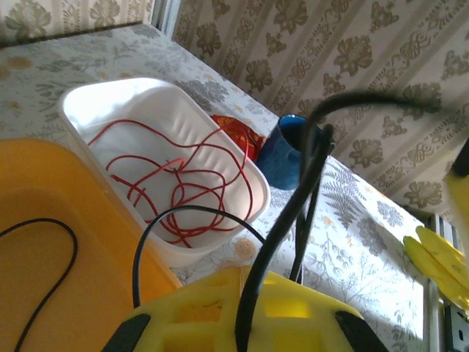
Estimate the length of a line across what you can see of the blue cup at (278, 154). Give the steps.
Real size ≈ 10.8 cm
Endpoints: (275, 187), (283, 115)
Size in the image = √((283 - 275)² + (187 - 115)²) = 72 px
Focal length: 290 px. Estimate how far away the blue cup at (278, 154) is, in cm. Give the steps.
Depth = focal length · real size / size in the image = 290 · 10.8 / 72 = 43.5 cm
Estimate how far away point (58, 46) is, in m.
0.450
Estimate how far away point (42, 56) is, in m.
0.423
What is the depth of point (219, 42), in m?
0.625
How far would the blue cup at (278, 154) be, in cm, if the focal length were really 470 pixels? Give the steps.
Depth = focal length · real size / size in the image = 470 · 10.8 / 72 = 70.5 cm
